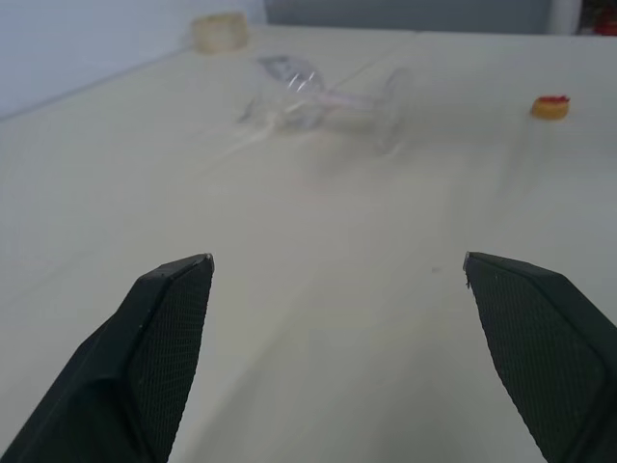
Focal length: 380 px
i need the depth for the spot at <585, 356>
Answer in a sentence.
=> The spot at <585, 356> has a depth from the camera of 6.0 centimeters.
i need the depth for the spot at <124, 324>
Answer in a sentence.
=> The spot at <124, 324> has a depth from the camera of 6.4 centimeters.
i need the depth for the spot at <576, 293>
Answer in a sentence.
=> The spot at <576, 293> has a depth from the camera of 7.1 centimeters.
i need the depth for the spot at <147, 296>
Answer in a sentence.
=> The spot at <147, 296> has a depth from the camera of 7.1 centimeters.
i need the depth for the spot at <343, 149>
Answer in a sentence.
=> The spot at <343, 149> has a depth from the camera of 36.0 centimeters.
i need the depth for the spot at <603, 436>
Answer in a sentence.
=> The spot at <603, 436> has a depth from the camera of 5.8 centimeters.
